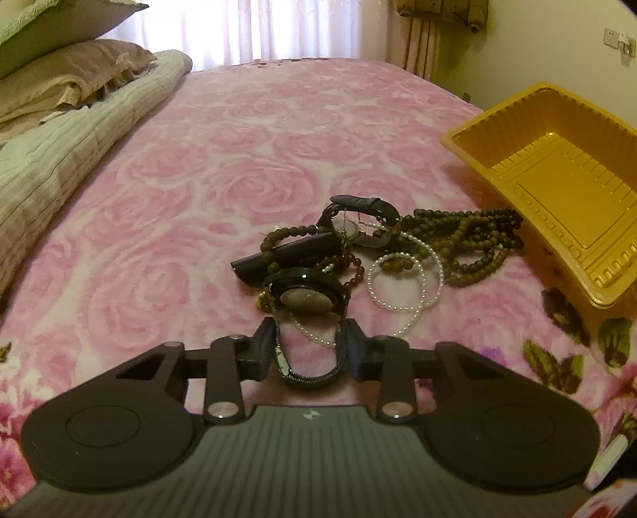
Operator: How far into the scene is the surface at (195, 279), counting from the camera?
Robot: 19.7 cm
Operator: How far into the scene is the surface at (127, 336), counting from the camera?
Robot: 15.9 cm
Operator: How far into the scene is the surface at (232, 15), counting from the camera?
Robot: 124.5 cm
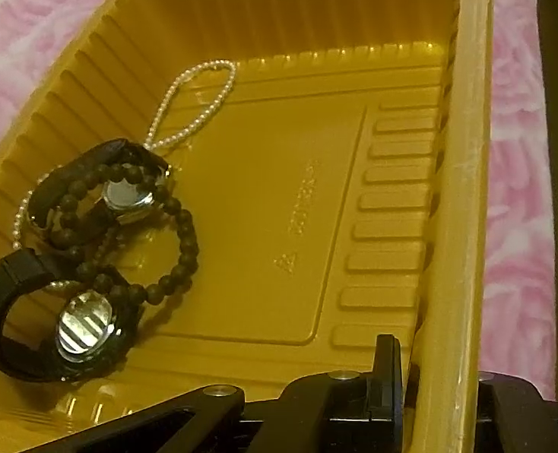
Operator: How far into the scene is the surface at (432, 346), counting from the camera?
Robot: 10.4 cm
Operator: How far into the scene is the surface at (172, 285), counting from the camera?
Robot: 22.5 cm
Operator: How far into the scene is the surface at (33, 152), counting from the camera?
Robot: 23.9 cm
